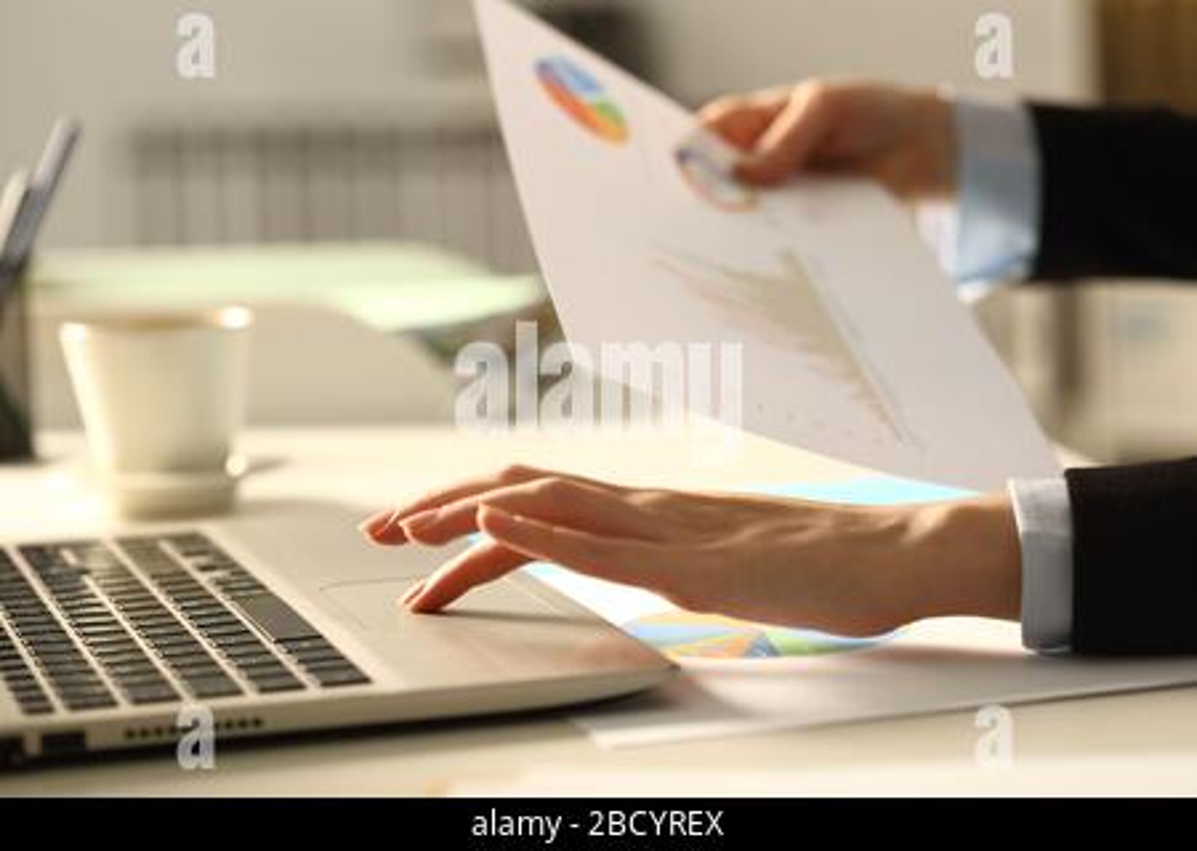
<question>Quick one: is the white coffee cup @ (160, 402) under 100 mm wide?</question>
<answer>Yes</answer>
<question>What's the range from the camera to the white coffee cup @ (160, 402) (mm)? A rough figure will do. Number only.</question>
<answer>1152</answer>
